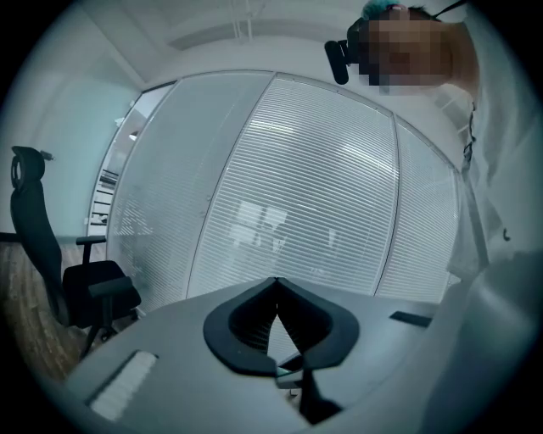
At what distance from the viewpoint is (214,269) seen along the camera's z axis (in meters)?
0.663

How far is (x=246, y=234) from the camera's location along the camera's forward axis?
675mm

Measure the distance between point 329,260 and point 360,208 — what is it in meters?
0.355

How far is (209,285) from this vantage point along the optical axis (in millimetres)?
655

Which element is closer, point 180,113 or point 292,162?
point 292,162

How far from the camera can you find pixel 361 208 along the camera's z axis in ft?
2.173

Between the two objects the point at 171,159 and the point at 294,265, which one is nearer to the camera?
the point at 294,265

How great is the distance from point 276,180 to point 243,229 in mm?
323

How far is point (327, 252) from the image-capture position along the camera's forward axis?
0.647m

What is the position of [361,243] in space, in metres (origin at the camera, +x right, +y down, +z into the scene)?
(0.520, 0.158, 0.643)

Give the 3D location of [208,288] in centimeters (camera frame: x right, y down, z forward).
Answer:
(-37.6, 42.9, 65.2)

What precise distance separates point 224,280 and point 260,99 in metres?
1.256

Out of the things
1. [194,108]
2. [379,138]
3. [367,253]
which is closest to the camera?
[367,253]

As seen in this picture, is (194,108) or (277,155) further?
(194,108)

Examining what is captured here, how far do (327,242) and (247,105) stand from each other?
107.5 cm

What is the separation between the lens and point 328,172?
2.260 ft

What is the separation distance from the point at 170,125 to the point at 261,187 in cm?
101.3

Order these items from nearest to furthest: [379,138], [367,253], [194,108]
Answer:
1. [367,253]
2. [379,138]
3. [194,108]

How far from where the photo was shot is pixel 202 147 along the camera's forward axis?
73.1 centimetres

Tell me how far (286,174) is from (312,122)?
441mm

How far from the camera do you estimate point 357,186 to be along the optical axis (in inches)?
26.57

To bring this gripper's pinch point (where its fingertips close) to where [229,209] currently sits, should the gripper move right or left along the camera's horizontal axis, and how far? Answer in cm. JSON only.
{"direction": "left", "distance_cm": 24.5}

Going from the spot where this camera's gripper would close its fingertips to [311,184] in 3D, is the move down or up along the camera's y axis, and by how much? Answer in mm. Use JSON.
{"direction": "up", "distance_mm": 234}

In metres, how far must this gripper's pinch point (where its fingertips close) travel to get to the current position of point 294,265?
0.587

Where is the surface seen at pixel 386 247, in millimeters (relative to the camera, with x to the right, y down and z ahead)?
(716, 198, 631)

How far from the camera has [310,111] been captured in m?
0.736

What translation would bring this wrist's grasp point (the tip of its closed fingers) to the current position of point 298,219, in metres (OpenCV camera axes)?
(0.132, -0.034, 0.560)
